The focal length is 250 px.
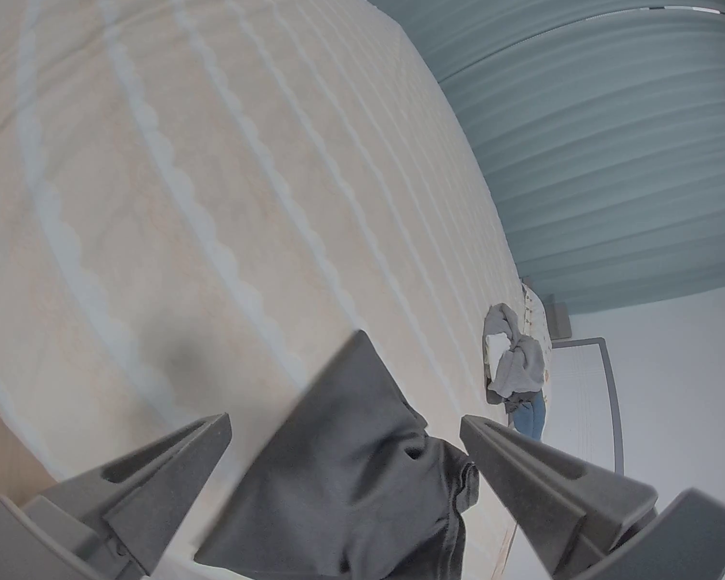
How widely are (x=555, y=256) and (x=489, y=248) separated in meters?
1.06

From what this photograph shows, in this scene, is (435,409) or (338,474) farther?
(435,409)

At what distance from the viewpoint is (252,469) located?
11.9 centimetres

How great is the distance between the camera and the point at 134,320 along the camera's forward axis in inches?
3.75

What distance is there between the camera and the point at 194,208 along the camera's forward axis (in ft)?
0.43

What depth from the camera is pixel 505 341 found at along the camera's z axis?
1.671 feet

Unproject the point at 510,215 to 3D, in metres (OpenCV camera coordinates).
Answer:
(0.911, -0.463, 1.400)

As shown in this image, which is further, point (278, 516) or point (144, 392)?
point (278, 516)

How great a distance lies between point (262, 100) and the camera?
18.7 cm

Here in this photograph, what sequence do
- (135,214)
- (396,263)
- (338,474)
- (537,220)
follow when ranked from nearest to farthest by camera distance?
1. (135,214)
2. (338,474)
3. (396,263)
4. (537,220)

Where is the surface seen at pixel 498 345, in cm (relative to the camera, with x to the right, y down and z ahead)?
(29.2, 11.6, 49.4)

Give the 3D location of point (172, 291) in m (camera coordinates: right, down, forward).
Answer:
(-0.103, 0.000, 0.114)

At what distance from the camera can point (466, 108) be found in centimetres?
117.9

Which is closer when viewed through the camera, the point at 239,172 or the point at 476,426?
the point at 476,426

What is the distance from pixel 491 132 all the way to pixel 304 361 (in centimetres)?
158.4

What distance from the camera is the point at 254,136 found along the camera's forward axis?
0.18 metres

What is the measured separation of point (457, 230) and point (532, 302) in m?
1.03

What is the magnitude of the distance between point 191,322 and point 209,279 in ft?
0.09

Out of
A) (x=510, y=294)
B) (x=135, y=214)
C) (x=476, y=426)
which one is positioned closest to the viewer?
(x=476, y=426)

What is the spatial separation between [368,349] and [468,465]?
210 mm

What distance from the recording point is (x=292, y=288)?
0.587 ft

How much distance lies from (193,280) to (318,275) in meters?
0.10

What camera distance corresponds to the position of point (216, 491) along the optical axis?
10.3 cm
